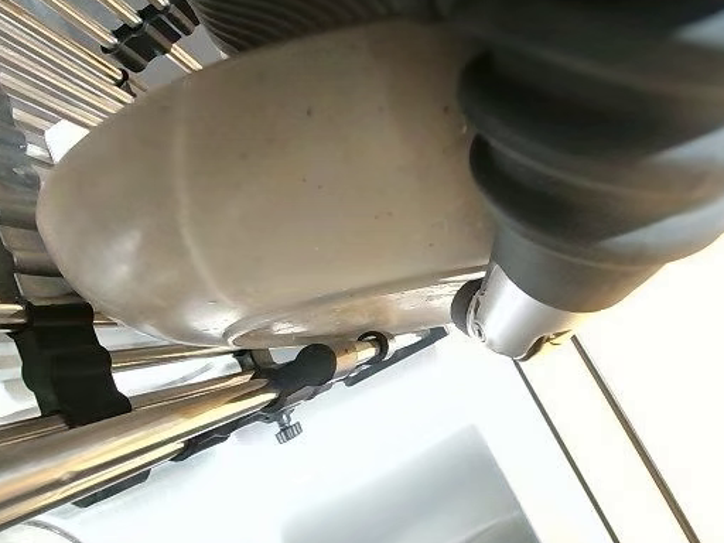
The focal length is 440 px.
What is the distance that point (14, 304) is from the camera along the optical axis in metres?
0.14

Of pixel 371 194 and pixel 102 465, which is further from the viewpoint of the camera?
pixel 102 465

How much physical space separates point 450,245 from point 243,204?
37 mm

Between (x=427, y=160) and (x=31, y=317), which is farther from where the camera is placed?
(x=31, y=317)

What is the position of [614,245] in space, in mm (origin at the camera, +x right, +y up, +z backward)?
(35, 4, -60)

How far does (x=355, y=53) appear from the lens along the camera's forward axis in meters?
0.07

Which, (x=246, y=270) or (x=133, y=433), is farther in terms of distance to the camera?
(x=133, y=433)

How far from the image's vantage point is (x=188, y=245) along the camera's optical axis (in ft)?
0.28

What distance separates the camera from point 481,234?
0.260ft

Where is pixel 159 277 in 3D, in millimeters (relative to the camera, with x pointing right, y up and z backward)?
(-42, -1, -94)

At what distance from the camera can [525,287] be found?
0.08m

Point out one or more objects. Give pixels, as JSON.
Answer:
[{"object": "pale plate", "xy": [276, 208]}]

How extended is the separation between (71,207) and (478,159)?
8.3cm

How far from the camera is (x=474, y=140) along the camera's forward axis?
66 mm

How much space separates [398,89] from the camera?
6.7 centimetres

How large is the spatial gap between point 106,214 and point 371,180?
54 millimetres

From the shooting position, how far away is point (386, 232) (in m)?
0.08

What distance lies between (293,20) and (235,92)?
0.02 m
